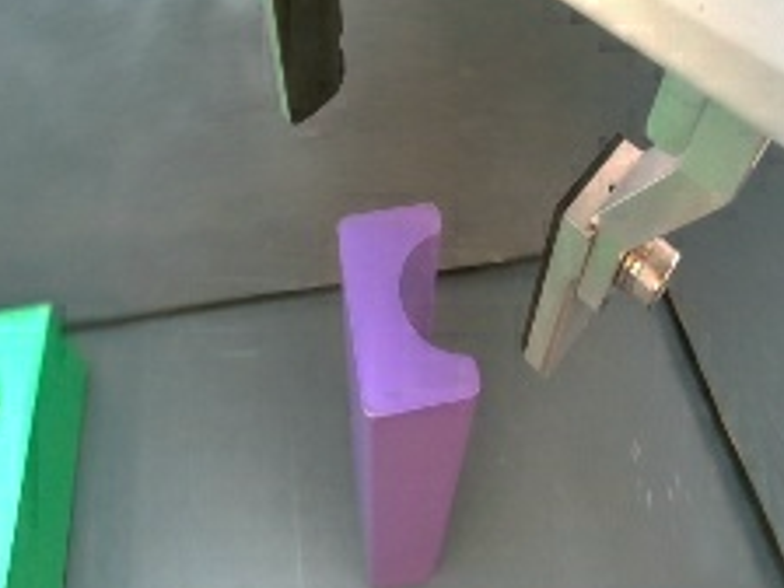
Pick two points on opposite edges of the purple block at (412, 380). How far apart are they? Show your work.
True size: about 14.8 cm
Edge pixels: (401, 209), (426, 576)
Apparent size = sqrt((426 - 401)^2 + (576 - 209)^2) = 368 px
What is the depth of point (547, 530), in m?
0.29
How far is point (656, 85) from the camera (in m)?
0.36
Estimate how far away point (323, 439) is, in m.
0.32
